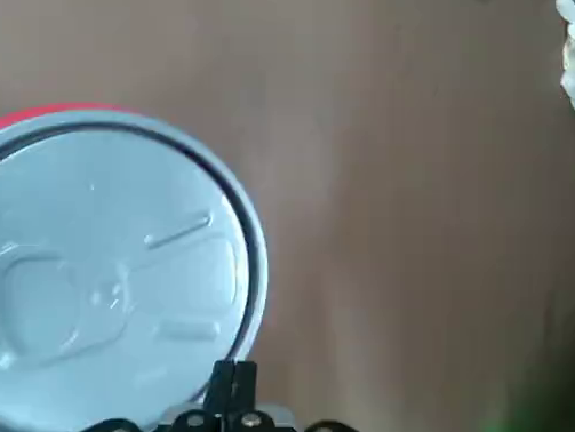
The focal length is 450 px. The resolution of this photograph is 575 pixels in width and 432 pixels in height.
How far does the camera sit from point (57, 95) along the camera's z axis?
354 millimetres

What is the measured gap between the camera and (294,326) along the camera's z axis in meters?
0.49

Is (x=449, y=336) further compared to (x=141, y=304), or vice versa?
(x=449, y=336)

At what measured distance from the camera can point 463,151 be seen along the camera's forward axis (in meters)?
0.61

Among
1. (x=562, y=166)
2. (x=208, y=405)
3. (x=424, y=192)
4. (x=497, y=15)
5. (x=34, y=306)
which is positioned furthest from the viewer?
(x=562, y=166)

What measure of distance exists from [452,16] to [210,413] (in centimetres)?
59.8

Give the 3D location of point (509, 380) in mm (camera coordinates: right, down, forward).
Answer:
(358, 266, 721)

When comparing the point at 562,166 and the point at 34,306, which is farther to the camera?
the point at 562,166

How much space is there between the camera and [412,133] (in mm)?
560

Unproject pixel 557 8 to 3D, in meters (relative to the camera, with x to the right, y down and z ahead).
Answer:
(0.394, -0.303, 0.690)

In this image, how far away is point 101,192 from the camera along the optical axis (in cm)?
18.2

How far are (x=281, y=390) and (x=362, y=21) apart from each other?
423 mm

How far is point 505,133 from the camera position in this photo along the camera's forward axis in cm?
65.4

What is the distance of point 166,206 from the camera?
7.46 inches

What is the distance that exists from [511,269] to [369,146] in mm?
340

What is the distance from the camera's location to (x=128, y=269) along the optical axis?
0.18 metres

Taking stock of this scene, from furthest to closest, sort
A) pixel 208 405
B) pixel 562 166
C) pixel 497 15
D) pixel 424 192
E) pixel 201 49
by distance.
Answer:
pixel 562 166
pixel 497 15
pixel 424 192
pixel 201 49
pixel 208 405

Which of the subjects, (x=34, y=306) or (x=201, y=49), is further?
(x=201, y=49)

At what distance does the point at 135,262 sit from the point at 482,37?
592mm

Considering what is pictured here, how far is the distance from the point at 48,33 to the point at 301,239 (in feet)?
0.99

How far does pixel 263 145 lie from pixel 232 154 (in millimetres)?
36

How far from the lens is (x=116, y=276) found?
0.18 meters

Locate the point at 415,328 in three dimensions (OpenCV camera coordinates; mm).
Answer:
(170, 151, 594)
